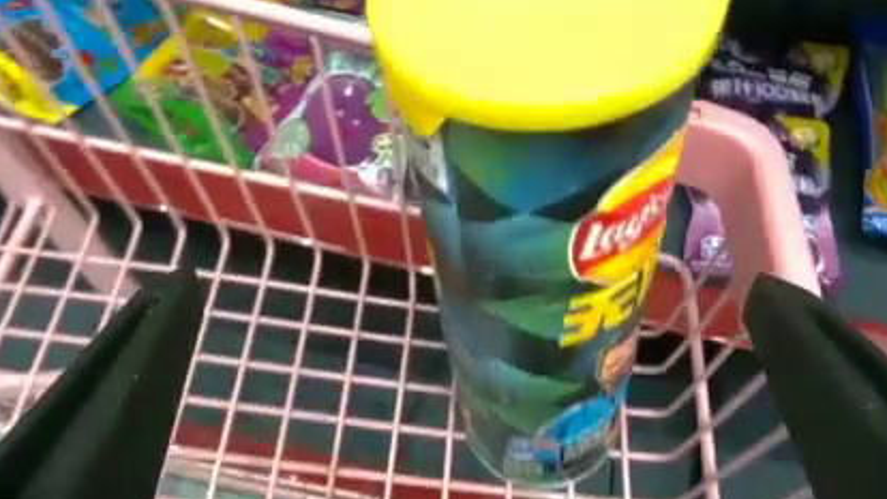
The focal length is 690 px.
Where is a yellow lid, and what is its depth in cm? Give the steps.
Pixel: (543, 26)
Edge pixels: (373, 32), (716, 32)
Apparent span = 716 − 373 = 343 px
Physical span ≈ 6.3 cm
Distance = focal length × physical span ÷ apparent span = 690 × 6.3 ÷ 343 = 12.7 cm
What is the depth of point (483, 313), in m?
0.183
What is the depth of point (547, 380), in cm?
20.1
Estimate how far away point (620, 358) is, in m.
0.209
